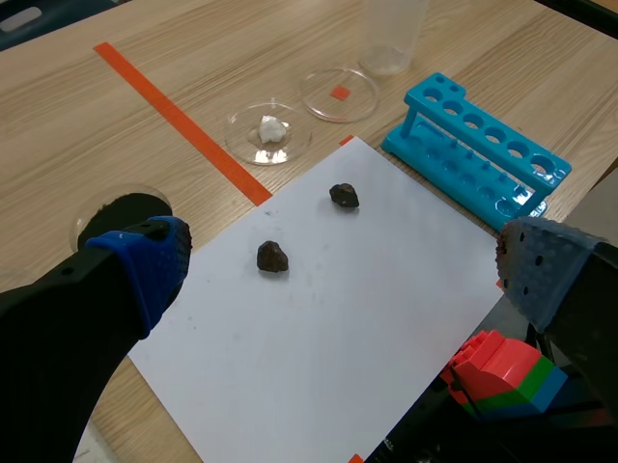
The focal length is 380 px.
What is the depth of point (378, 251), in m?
0.34
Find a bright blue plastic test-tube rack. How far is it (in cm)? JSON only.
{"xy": [436, 153], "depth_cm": 38.2}
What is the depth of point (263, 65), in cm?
46.3
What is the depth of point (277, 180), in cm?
37.3
